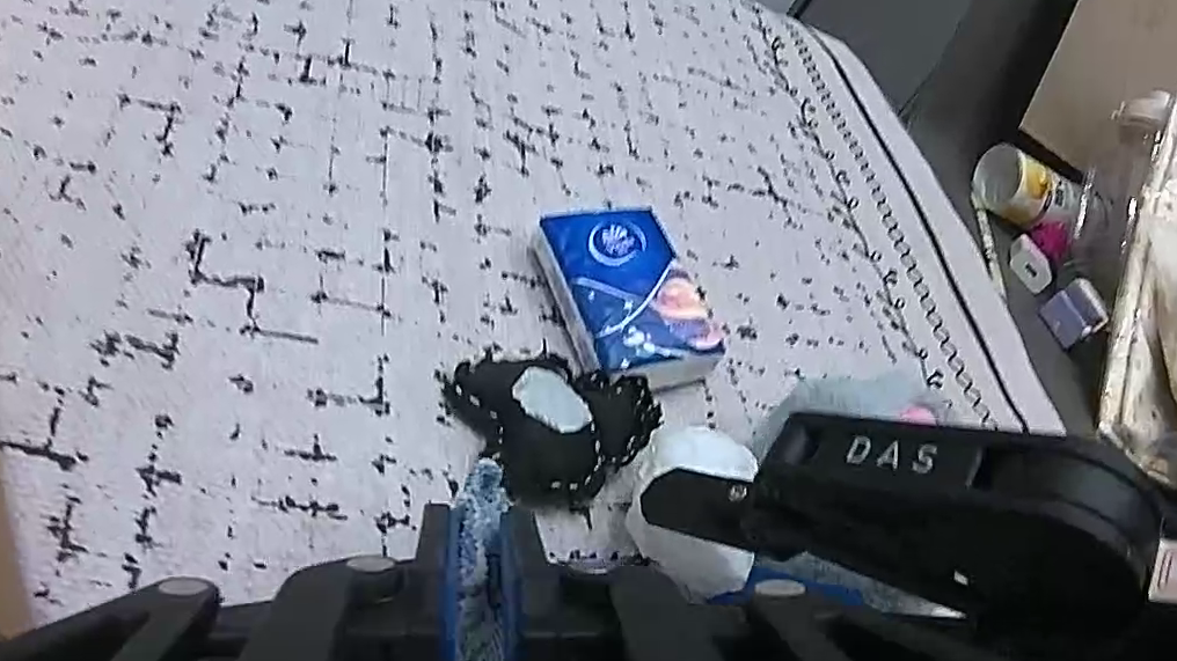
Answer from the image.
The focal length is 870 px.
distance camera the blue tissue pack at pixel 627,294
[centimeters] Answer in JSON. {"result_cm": 30.9}
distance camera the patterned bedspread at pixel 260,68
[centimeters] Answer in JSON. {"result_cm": 34.9}
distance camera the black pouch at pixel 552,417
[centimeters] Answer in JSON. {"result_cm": 26.6}
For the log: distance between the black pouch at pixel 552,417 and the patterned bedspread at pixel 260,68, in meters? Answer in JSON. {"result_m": 0.198}
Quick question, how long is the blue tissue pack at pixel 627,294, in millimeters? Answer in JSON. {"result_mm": 77}
